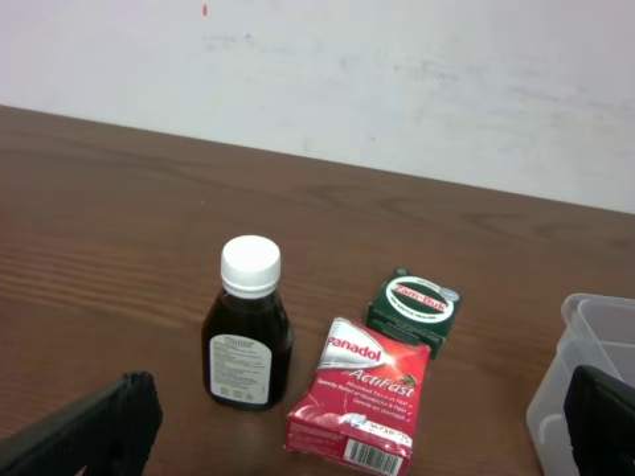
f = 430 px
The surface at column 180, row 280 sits 36.7 centimeters from the camera.
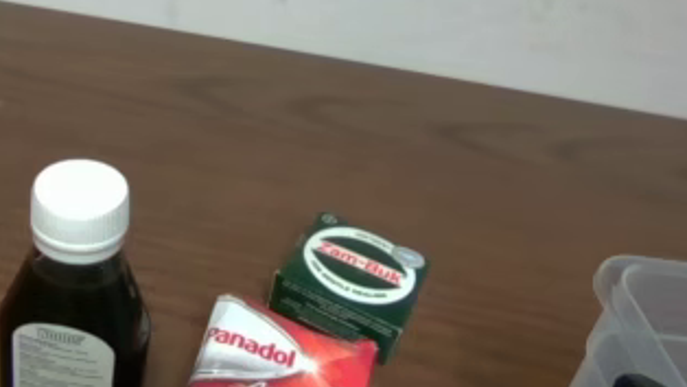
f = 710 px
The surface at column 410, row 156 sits 50.8 centimeters from the camera.
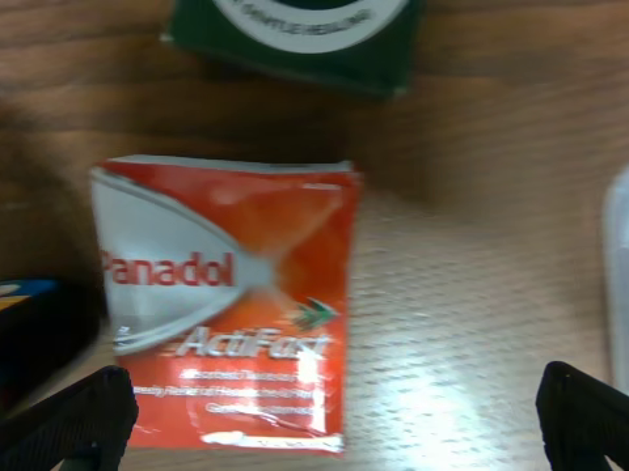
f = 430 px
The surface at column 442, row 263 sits 14.4 centimeters from the camera.
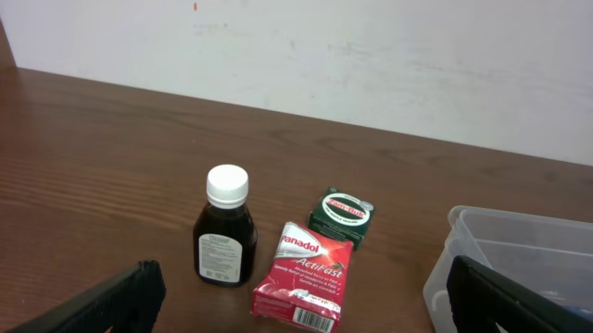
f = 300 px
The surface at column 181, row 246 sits 29.6 centimeters from the camera.
